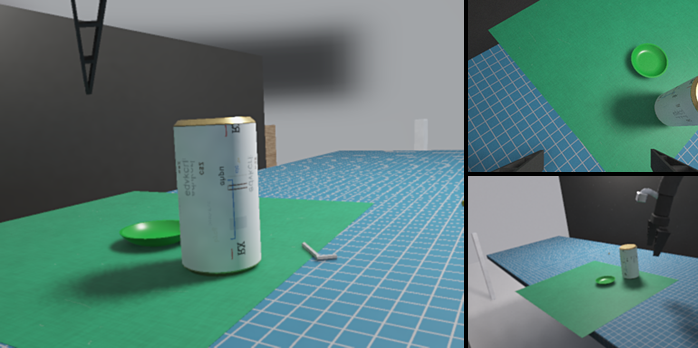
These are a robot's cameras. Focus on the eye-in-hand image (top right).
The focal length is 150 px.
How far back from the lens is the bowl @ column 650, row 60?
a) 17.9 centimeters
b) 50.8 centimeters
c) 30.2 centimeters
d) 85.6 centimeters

c

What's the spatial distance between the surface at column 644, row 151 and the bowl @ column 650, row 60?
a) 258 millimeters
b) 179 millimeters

b

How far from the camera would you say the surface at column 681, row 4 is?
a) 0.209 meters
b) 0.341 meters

b

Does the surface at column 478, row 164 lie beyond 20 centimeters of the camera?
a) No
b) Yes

b

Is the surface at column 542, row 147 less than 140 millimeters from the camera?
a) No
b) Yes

a

